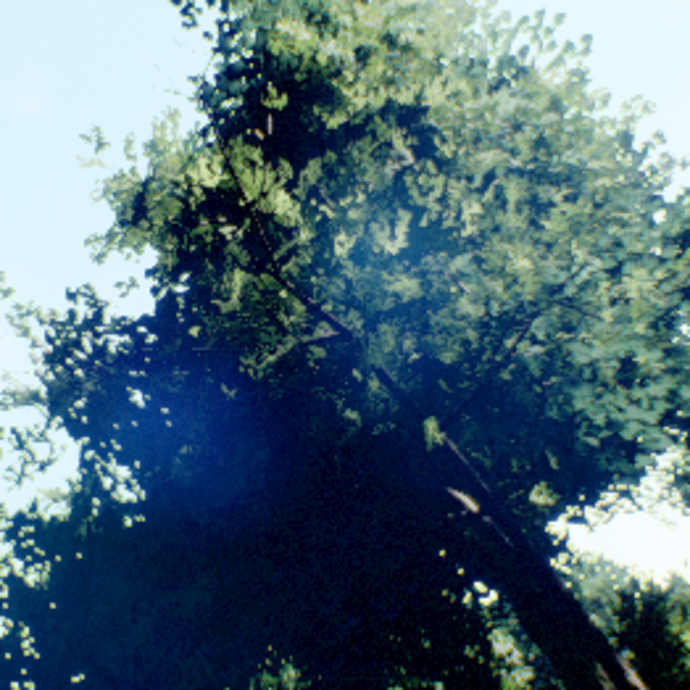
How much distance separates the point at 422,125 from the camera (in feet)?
90.6

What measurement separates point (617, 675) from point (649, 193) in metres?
28.6

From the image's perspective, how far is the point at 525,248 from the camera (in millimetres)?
21106

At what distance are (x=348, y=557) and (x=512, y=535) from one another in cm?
1192

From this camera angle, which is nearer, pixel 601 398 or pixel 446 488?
pixel 446 488

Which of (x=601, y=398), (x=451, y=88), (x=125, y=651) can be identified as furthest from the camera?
(x=601, y=398)

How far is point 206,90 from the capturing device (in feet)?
77.4

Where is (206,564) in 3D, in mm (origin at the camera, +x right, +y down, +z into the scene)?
(-4024, 6217, 24024)

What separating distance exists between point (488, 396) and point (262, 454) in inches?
327

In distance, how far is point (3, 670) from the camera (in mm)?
22004

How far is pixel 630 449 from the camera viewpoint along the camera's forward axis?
3005cm

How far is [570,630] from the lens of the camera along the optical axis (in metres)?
33.6

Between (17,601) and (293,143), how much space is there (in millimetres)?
14892

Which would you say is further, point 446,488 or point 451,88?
point 446,488

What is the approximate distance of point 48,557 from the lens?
70.1 ft

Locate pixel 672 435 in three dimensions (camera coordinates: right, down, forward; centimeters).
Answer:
(1122, 305, 3026)

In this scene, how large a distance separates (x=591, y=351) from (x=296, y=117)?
36.0 feet

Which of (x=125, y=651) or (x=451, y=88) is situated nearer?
(x=451, y=88)

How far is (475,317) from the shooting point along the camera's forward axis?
17068 mm

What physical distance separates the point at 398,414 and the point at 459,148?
7.03 m

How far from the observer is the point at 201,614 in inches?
846

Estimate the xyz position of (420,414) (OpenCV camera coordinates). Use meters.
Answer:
(1.63, 1.53, 19.37)

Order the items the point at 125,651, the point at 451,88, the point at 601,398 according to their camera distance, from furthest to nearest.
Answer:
the point at 601,398
the point at 125,651
the point at 451,88
